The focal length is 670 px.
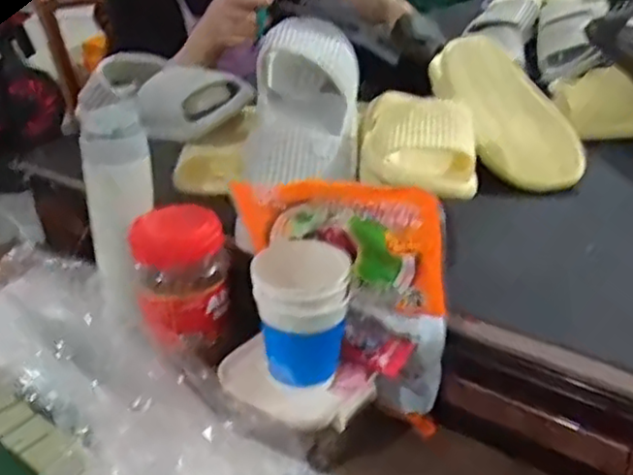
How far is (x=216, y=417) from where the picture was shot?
0.533 metres

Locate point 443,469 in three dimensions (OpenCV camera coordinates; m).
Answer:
(0.103, 0.189, 0.549)

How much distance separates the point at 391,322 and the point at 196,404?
6.75 inches

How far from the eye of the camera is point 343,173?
708 mm

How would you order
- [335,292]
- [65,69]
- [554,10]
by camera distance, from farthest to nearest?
[65,69] → [554,10] → [335,292]

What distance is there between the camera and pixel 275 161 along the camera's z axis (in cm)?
68.4

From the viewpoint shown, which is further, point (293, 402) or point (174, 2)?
point (174, 2)

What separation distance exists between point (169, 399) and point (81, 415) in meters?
0.079

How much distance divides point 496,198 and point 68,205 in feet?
1.750

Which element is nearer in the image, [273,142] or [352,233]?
[352,233]

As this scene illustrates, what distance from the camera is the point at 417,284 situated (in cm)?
51.1

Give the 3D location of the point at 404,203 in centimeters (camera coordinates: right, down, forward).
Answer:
(6.2, -2.4, 47.2)

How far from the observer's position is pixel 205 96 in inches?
30.31

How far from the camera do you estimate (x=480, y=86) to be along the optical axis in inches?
32.21

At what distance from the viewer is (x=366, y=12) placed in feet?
4.349

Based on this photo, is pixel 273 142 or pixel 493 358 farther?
pixel 273 142

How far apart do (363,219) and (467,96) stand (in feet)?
1.297

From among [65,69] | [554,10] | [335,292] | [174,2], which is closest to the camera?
[335,292]

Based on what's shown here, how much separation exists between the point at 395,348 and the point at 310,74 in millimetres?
337

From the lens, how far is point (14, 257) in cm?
74.3

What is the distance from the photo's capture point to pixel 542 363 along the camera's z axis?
0.498 meters

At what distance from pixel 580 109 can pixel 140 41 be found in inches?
34.96

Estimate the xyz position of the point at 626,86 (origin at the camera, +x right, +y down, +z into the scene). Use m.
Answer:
(0.382, -0.186, 0.830)
